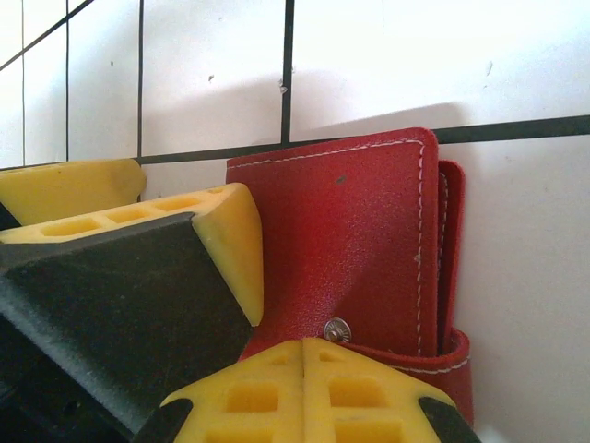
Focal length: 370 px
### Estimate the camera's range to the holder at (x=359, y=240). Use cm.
9.1 cm.

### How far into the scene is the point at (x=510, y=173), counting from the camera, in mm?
82 mm.

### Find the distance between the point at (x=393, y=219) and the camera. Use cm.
8.5 cm.

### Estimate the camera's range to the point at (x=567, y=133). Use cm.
7.5 cm.

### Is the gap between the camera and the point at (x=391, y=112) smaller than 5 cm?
No.

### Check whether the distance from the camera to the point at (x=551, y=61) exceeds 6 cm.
Yes.

